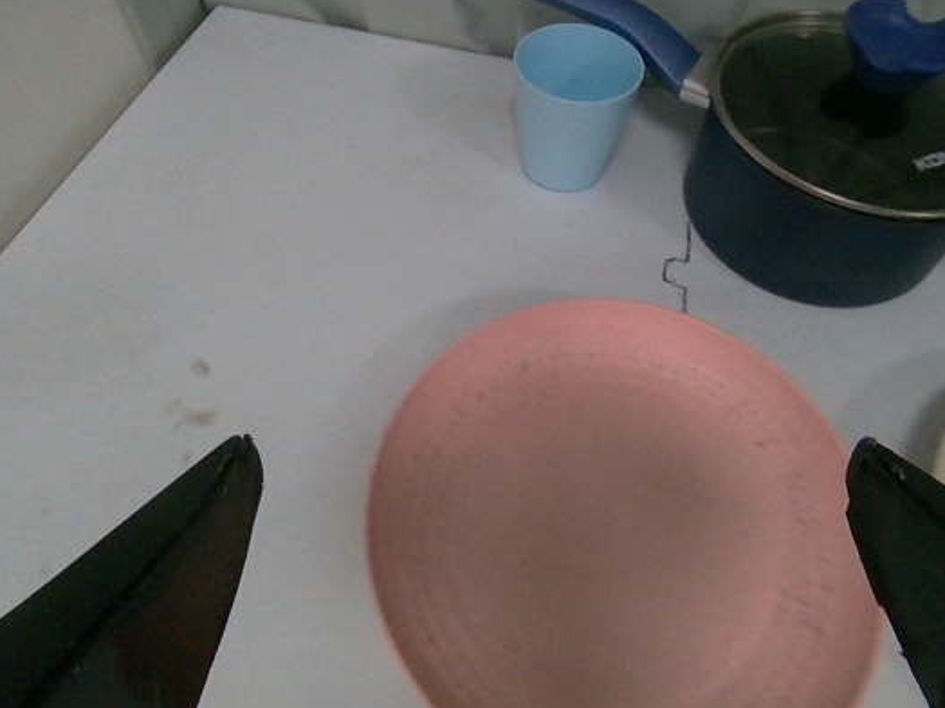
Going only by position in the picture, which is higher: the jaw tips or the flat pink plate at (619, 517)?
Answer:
In the picture, the jaw tips appear higher than the flat pink plate at (619, 517).
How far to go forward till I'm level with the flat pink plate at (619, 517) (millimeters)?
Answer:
Close to 165 millimeters.
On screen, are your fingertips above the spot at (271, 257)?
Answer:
No.
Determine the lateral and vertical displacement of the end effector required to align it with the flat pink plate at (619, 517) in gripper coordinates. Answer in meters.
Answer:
It's 0.06 meters right and 0.20 meters down in the gripper's frame.
